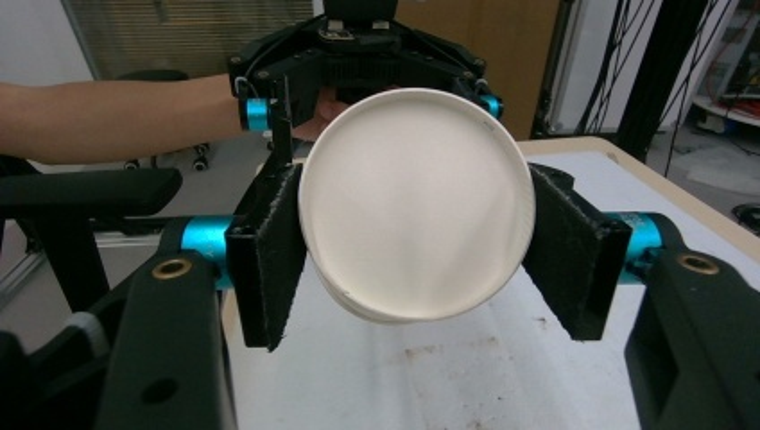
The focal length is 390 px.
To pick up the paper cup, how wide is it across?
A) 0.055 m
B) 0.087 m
A
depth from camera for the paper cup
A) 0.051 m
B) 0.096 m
B
